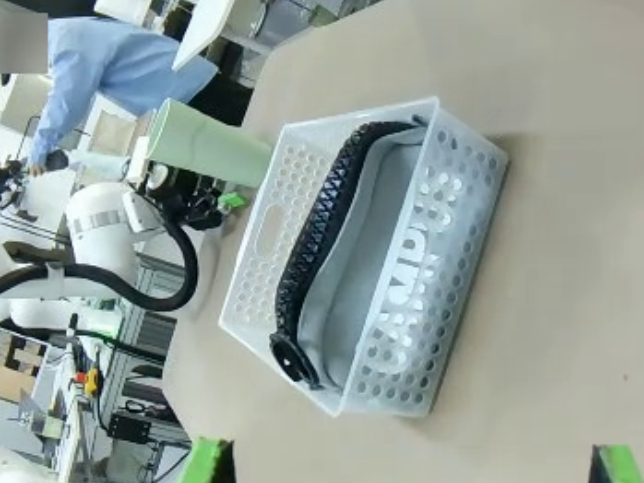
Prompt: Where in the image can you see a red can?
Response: I can't find the red can in this picture.

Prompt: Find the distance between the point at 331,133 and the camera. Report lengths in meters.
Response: The depth is 0.596 meters.

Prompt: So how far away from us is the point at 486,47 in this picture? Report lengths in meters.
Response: 0.557 meters, roughly.

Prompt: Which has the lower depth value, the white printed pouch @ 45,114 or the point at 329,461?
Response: There isn't a white printed pouch in this view.

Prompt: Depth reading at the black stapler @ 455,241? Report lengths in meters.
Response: I don't see the black stapler anywhere in the frame.

